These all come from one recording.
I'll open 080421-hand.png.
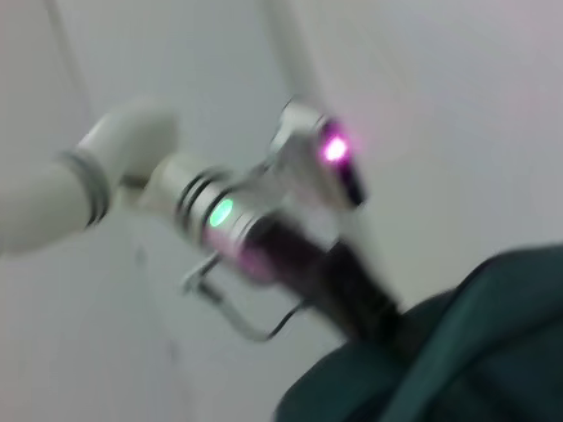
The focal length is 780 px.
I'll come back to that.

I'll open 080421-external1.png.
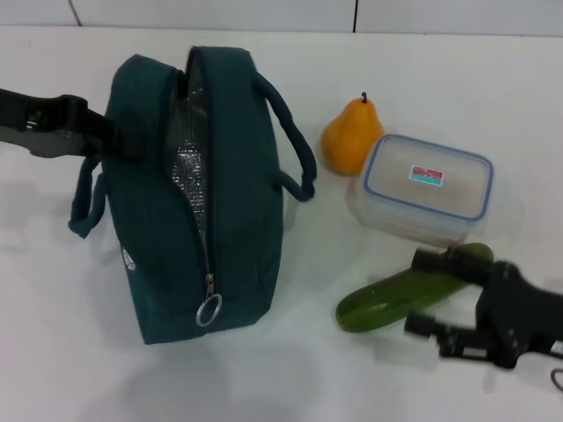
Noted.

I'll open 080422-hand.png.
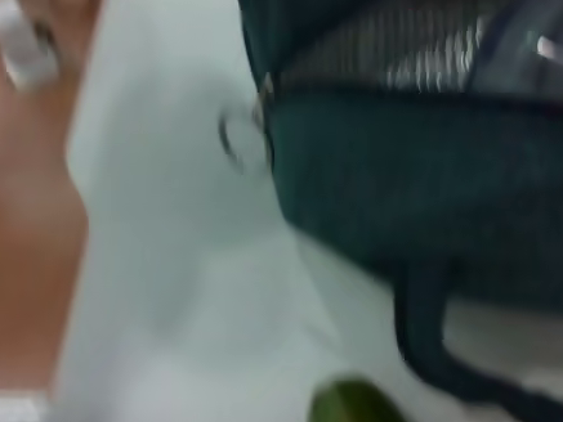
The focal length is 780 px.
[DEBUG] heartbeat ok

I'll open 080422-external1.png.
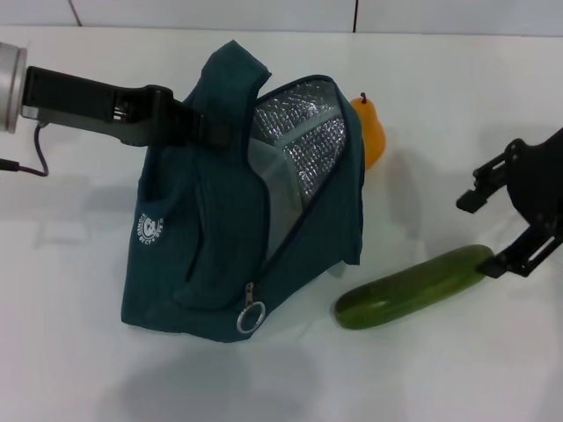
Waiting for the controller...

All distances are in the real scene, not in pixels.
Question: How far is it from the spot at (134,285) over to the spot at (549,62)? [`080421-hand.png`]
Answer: In the real scene, the spot at (134,285) and the spot at (549,62) are separated by 92 centimeters, point to point.

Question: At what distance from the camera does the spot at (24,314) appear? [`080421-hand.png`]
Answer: The camera sees the spot at (24,314) at a depth of 145 centimeters.

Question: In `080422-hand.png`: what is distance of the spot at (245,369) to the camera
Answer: The photo places the spot at (245,369) at a depth of 33 centimeters.

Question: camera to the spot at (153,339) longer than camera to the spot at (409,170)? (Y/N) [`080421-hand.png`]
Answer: Y

